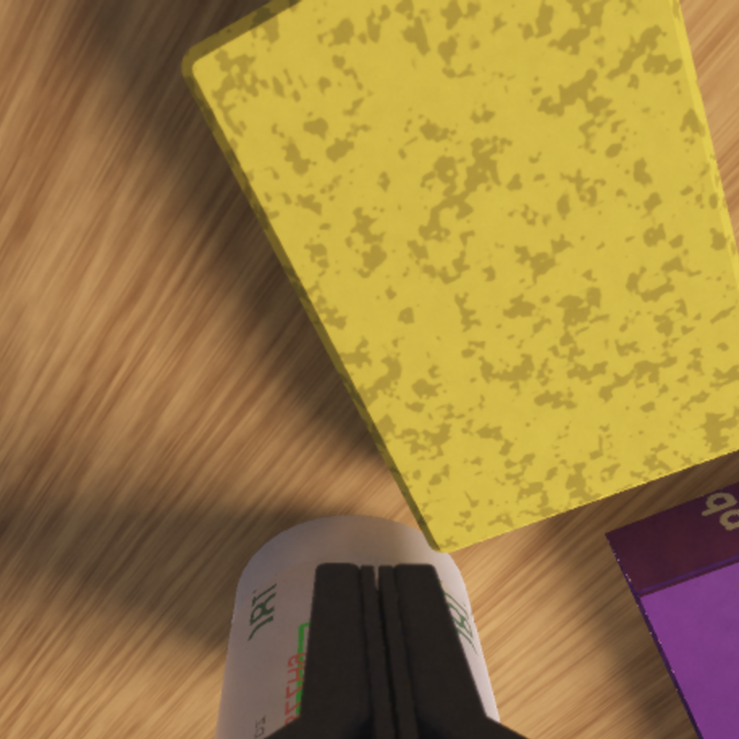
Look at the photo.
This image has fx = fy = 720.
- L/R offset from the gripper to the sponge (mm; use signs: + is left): -22
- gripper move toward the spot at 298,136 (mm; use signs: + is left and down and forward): (+10, -53, +45)
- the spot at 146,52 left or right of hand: left
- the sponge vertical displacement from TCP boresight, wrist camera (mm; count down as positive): -38
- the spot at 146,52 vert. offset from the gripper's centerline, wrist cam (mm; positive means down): -63
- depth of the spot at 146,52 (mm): 131
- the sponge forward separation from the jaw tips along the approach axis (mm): 44
